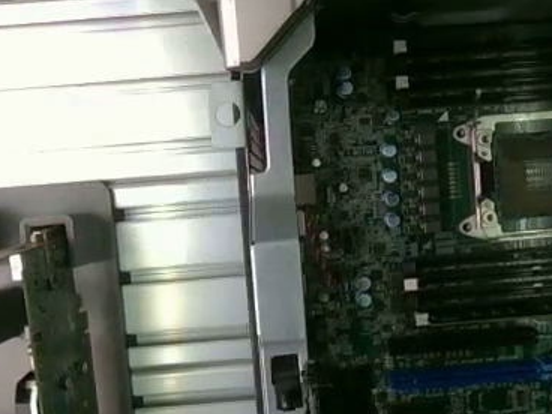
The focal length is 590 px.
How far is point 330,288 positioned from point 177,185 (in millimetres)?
115

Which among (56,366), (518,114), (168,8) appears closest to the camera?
(56,366)

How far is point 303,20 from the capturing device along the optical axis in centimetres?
21.6

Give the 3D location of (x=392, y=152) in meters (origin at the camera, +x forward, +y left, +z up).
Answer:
(0.342, -0.068, 0.032)

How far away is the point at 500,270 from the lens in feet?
1.140

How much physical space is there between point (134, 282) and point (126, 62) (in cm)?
13.9

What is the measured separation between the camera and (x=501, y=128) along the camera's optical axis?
34.6 cm

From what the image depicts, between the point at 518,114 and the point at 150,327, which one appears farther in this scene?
the point at 150,327

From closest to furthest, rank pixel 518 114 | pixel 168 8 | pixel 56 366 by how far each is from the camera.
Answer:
pixel 56 366 → pixel 518 114 → pixel 168 8

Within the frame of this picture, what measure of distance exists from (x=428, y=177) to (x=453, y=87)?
0.183ft

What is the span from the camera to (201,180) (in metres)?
0.374

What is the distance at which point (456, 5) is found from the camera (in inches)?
12.60

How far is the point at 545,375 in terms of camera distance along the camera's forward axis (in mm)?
338

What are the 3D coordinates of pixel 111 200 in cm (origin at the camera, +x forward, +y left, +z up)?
(37.7, 10.3, 0.4)

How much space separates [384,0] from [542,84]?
11.8 centimetres

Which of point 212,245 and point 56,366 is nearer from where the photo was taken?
point 56,366

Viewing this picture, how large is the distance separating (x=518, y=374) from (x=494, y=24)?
0.688ft

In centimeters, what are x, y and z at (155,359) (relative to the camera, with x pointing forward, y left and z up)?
(37.8, 7.6, -9.7)

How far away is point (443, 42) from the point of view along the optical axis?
0.345 metres

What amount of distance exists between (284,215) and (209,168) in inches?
6.70

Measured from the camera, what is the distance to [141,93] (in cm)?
37.4

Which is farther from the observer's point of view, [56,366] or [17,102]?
[17,102]

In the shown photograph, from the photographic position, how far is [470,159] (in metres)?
0.347
